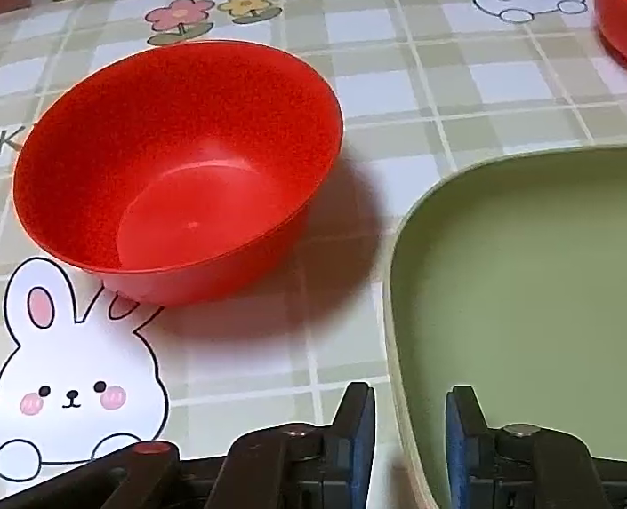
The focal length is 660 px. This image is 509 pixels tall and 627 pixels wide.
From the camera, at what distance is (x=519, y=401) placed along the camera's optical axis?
6.61 inches

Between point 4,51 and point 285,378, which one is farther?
point 4,51

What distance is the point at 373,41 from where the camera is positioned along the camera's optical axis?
0.334 meters

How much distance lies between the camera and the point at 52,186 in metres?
0.231

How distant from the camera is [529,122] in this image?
0.285 metres

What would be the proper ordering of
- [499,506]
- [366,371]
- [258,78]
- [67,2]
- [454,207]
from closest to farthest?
1. [499,506]
2. [454,207]
3. [366,371]
4. [258,78]
5. [67,2]

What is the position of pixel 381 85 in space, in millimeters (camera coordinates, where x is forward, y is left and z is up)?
(309, -32, 80)

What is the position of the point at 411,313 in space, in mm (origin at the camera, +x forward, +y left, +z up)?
(174, -26, -15)

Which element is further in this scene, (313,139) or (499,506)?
(313,139)

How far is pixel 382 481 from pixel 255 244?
7.9 centimetres

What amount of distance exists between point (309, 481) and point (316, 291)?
141 mm

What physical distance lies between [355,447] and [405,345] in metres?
0.061

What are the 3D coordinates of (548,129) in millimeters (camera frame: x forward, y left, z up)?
(280, -104, 56)

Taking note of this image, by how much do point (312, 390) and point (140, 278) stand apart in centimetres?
6.5

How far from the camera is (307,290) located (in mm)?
236

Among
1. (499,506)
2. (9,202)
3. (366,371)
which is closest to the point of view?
(499,506)

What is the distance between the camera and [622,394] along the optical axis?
0.554ft

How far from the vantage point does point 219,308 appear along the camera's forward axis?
23.5 centimetres

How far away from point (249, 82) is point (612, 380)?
17.0 cm

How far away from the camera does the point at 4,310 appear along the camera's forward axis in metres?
0.242

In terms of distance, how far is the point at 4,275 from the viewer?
25.3 centimetres

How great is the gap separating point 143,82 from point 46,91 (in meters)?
0.111

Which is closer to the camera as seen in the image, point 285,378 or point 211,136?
point 285,378
